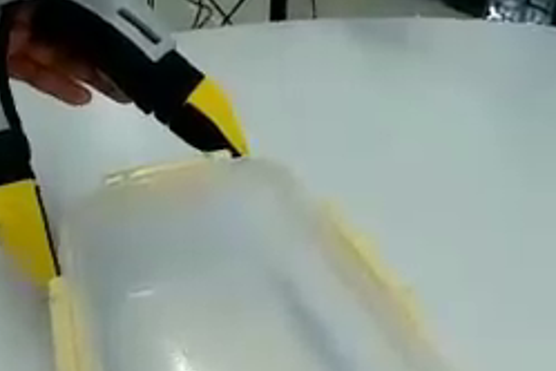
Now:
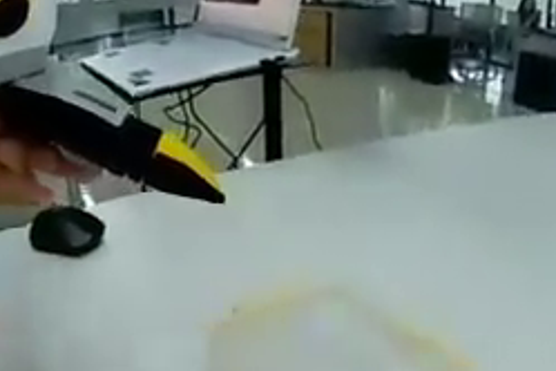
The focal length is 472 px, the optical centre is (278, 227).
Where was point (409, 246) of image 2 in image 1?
[374, 88]
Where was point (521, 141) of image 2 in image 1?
[525, 44]
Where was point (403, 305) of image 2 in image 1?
[351, 124]
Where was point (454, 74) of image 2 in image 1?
[492, 11]
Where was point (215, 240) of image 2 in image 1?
hidden
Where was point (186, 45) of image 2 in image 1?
out of view
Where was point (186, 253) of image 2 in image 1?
hidden
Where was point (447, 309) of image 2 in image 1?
[395, 132]
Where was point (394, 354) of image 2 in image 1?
[329, 154]
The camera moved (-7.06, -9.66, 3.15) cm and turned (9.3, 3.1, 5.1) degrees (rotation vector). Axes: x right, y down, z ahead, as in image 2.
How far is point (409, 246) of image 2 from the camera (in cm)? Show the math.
Same point in image 1: (374, 88)
Lens distortion: too large to triangulate
Depth by eye: about 48.0 cm
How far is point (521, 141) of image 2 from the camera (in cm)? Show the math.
Same point in image 1: (525, 44)
Lens distortion: too large to triangulate
Depth by eye: about 78.8 cm
